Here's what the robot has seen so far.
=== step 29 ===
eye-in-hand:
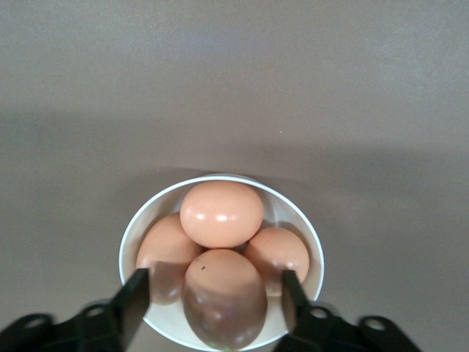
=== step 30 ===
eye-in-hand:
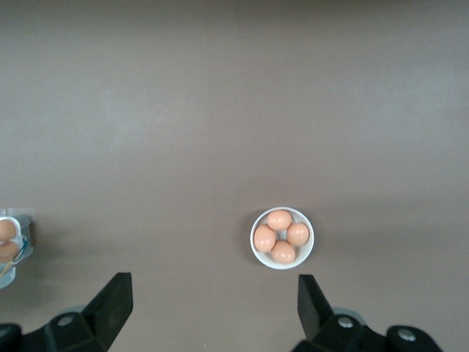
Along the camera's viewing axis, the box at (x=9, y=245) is 560 mm out.
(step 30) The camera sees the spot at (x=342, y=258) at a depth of 576 mm.
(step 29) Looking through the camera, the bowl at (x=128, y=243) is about 165 mm away.
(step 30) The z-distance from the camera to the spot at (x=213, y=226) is 580 mm.
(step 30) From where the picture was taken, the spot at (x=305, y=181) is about 563 mm away.
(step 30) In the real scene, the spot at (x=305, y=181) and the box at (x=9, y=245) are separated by 603 mm, point to point.
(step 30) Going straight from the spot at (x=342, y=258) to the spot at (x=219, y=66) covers 457 mm.
